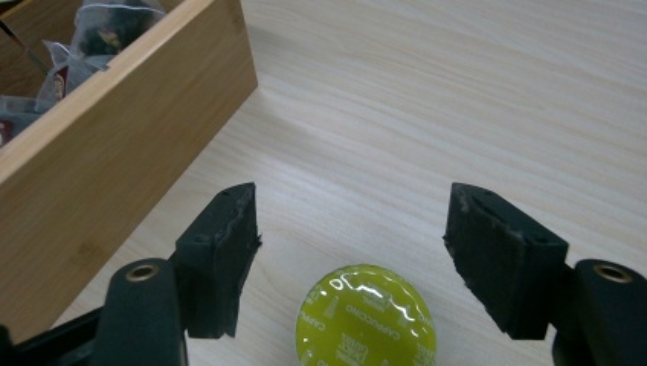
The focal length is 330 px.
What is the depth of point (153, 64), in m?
0.15
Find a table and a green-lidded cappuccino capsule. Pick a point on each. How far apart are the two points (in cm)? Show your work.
Table: at (472, 98), depth ≈ 23.2 cm
Green-lidded cappuccino capsule: at (366, 321), depth ≈ 12.5 cm
Gap in the image plane ≈ 14.2 cm
Depth gap = 23.2 - 12.5 = 10.7 cm
Straight-line distance = √(gap in the image plane² + depth gap²) = √(14.2² + 10.7²) = 17.8 cm
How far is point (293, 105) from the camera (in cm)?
22.8
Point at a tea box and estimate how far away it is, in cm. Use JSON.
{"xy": [115, 144], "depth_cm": 14.8}
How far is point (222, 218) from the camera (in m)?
0.07
